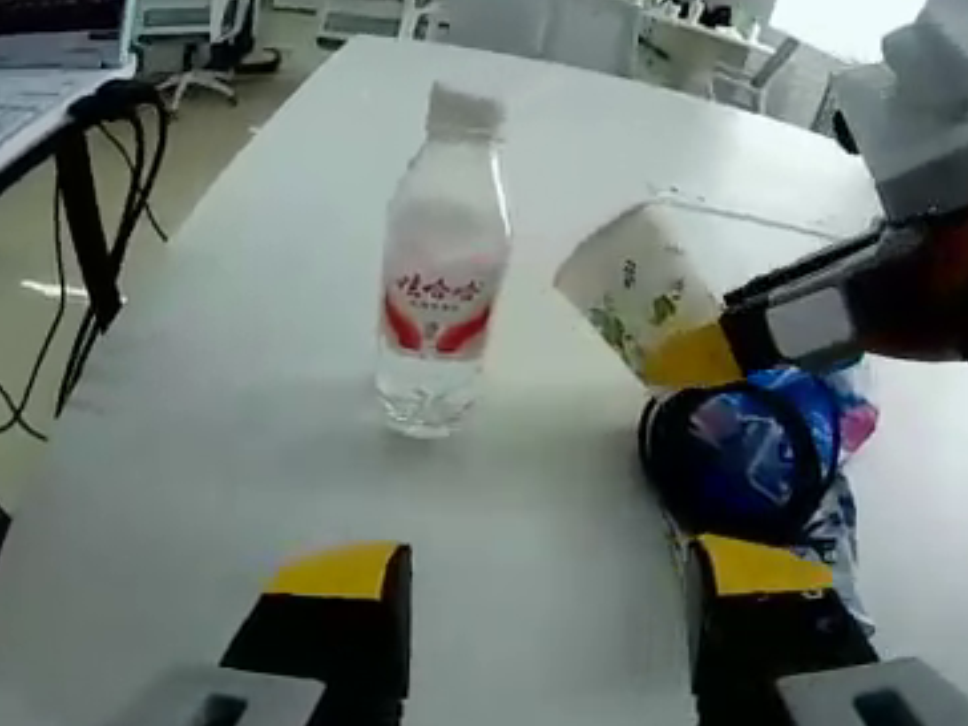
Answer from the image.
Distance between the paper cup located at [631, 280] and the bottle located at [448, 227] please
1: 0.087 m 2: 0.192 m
1: 0.087 m
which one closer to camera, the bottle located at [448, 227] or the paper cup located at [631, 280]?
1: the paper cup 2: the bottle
2: the bottle
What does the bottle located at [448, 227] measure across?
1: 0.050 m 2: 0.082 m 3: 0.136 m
1: 0.050 m
